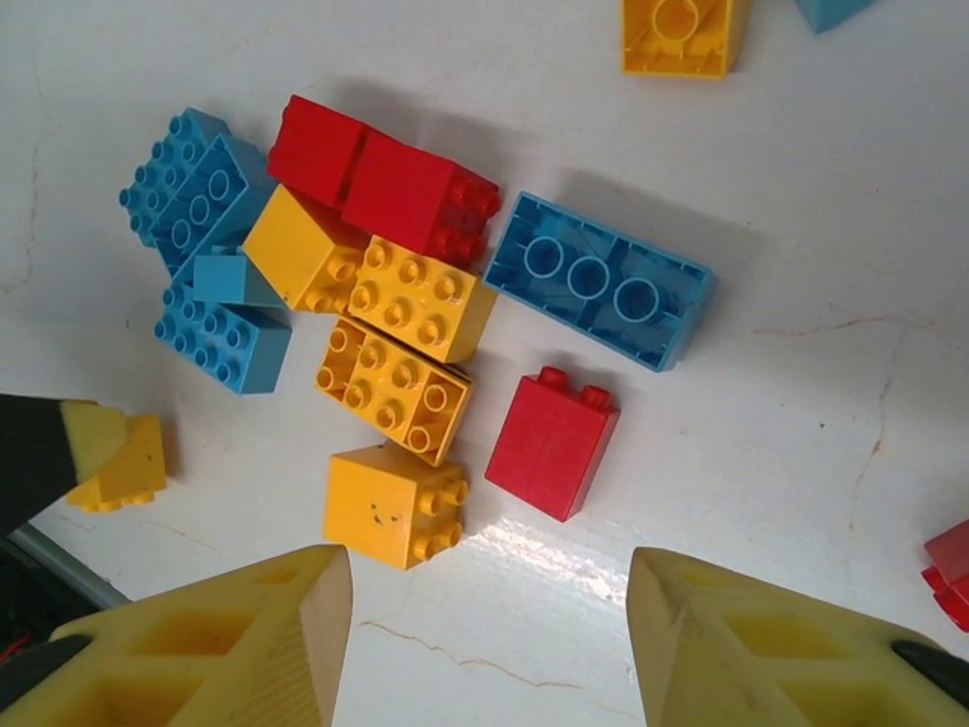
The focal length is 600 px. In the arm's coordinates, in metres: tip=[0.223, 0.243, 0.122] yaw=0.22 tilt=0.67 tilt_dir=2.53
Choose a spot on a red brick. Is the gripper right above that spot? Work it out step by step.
Red brick: at (551, 443)
Where the gripper would land: (648, 472)
Error right in the picture ~ -0.027 m
Error up in the picture ~ 0.010 m
Picture right, in the arm's axes = (cos(yaw), sin(yaw)) = (cos(0.22), sin(0.22)) = (0.976, 0.218)
Picture up, in the arm's axes = (-sin(yaw), cos(yaw)) = (-0.218, 0.976)
Move = error right * picture right + error up * picture up = -0.027 * (0.976, 0.218) + 0.010 * (-0.218, 0.976) = (-0.029, 0.004) m
Goal = tip + move = (0.223, 0.243) + (-0.029, 0.004) = (0.194, 0.247) m
Length of the move = sqrt((-0.029)**2 + 0.004**2) = 0.029 m
Lined up (within 0.02 m)? 0.029 >= 0.02, so no
